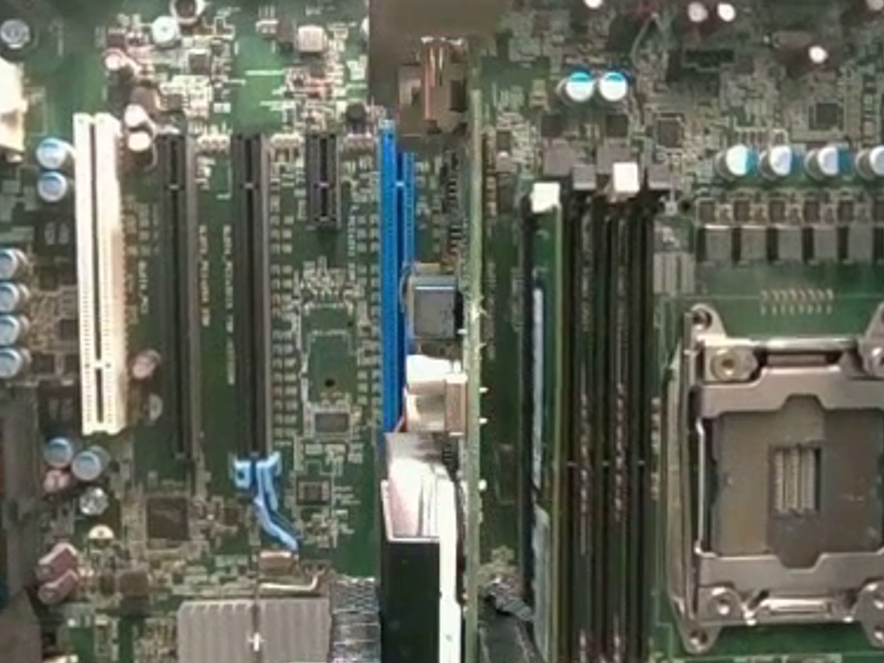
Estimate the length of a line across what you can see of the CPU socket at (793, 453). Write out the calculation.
True span: about 8.4 cm
Edge pixels: (792, 338), (796, 625)
Span in pixels = sqrt((796 - 792)^2 + (625 - 338)^2) = 287 px
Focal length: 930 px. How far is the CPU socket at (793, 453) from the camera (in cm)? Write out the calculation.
Distance = focal length * true span / span in pixels = 930 * 8.4 / 287 = 27.2 cm
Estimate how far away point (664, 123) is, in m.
0.262
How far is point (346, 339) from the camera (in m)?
0.264
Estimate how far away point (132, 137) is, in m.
0.249
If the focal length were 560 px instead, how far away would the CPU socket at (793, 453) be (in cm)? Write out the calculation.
Distance = focal length * true span / span in pixels = 560 * 8.4 / 287 = 16.4 cm
